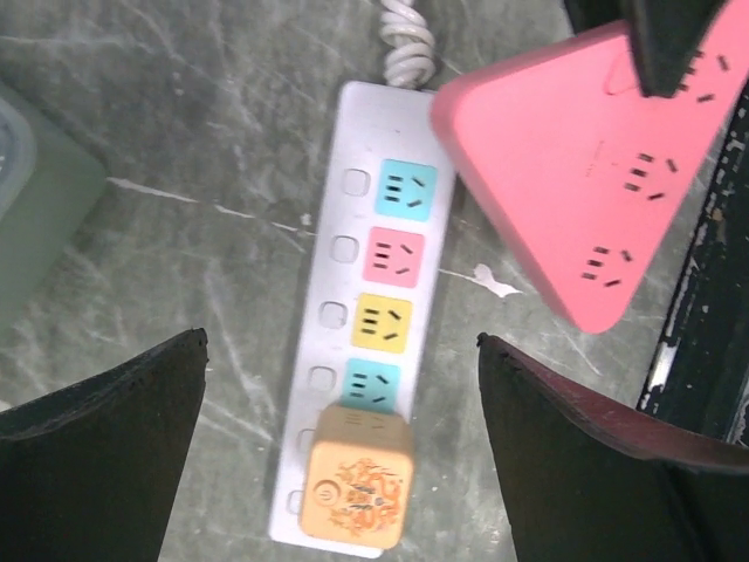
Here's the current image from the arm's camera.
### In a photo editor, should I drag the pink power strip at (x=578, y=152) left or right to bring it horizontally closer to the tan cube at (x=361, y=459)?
Left.

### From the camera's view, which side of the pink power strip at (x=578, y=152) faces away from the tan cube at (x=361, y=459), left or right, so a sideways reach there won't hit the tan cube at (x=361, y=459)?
Right.

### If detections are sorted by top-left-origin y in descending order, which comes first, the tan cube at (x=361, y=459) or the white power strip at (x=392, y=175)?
The tan cube.

